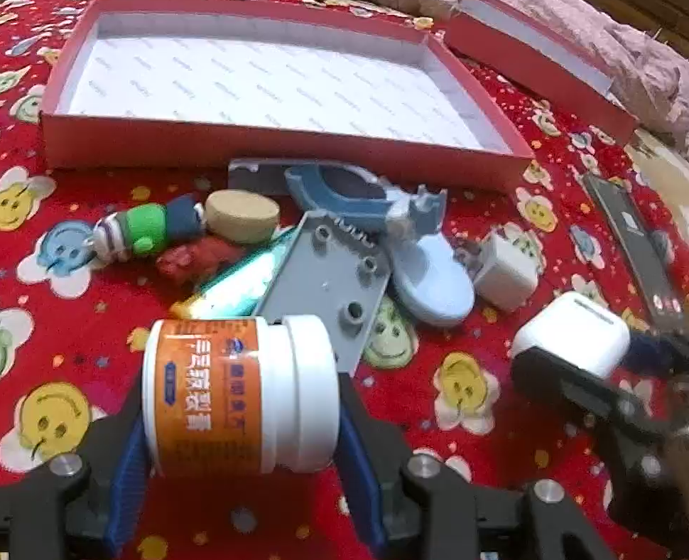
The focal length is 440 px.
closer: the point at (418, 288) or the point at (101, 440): The point at (101, 440)
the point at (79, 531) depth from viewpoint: 5.4 centimeters
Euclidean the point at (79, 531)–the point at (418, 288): 15.3 centimeters
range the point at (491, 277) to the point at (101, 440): 17.7 centimeters
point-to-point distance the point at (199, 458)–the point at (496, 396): 13.9 centimeters
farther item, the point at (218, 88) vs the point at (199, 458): The point at (218, 88)
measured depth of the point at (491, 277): 20.1 centimeters
